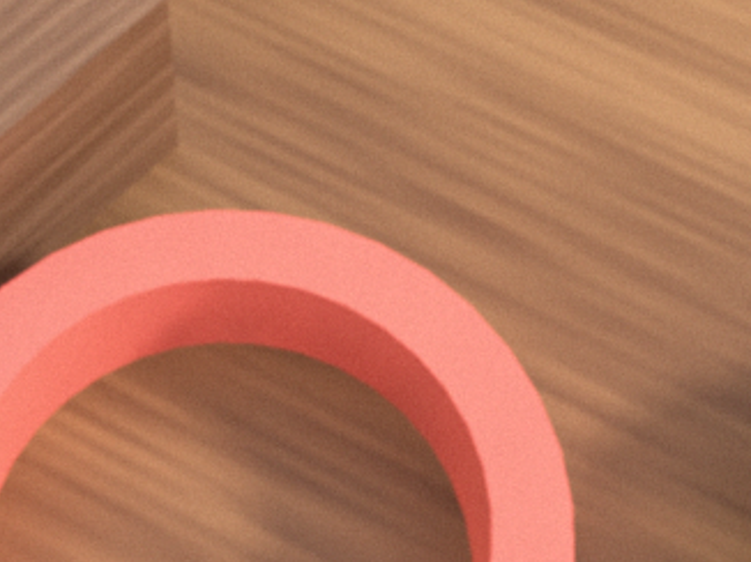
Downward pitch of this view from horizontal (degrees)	64°
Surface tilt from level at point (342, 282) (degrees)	0°
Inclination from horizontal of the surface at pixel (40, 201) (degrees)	90°
